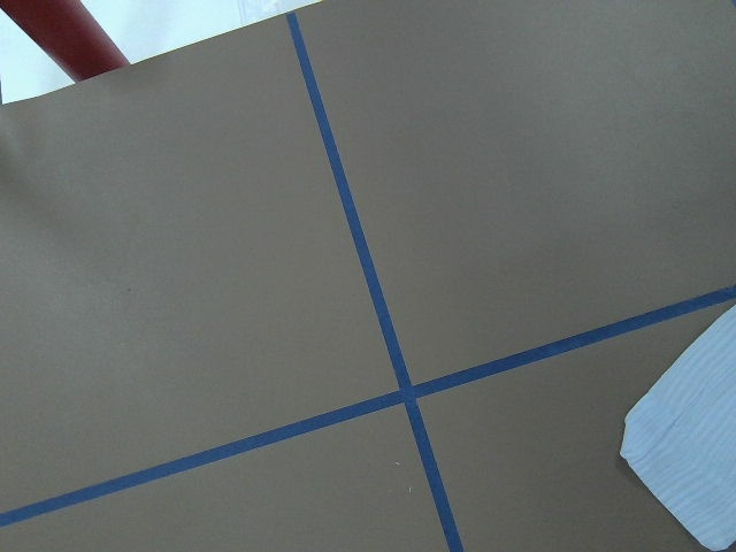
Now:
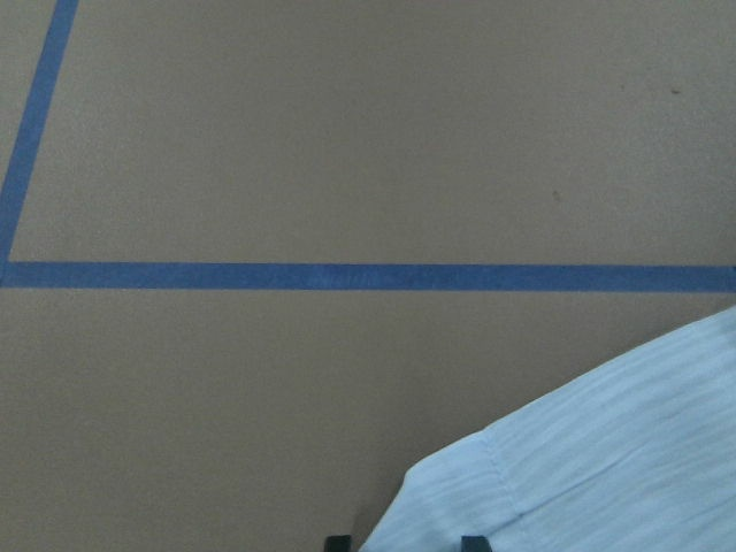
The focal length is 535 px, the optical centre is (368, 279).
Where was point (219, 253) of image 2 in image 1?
[503, 353]
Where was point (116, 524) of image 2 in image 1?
[519, 477]
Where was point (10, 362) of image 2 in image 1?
[439, 429]
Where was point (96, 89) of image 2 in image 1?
[402, 290]
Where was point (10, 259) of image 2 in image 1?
[413, 384]
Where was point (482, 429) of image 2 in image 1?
[647, 392]
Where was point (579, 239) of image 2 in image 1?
[657, 296]
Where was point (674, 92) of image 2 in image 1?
[675, 206]
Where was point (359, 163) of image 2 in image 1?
[545, 290]
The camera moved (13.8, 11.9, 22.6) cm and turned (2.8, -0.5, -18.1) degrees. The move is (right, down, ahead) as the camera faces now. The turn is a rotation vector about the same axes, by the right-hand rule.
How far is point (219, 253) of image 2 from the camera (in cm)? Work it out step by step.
In image 1: (503, 353)
Lens distortion: small
With the camera's turn undone = (503, 353) rotated by (-2.8, 0.5, 18.1) degrees = (475, 419)
Shift in x = 475 − 219 = 256 px
Pixels from centre = 475 − 368 = 107 px
Depth = (focal length × move right − pixels from centre × move ahead) / shift = (535 × 13.8 − 107 × 22.6) / 256 = (7383 − 2418.2) / 256 = 4964.8 / 256 = 19.4 cm
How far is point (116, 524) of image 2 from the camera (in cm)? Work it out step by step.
In image 1: (519, 477)
Lens distortion: small
With the camera's turn undone = (519, 477) rotated by (-2.8, 0.5, 18.1) degrees = (452, 546)
Shift in x = 452 − 116 = 336 px
Pixels from centre = 452 − 368 = 84 px
Depth = (focal length × move right − pixels from centre × move ahead) / shift = (535 × 13.8 − 84 × 22.6) / 336 = (7383 − 1898.4) / 336 = 5484.6 / 336 = 16.3 cm
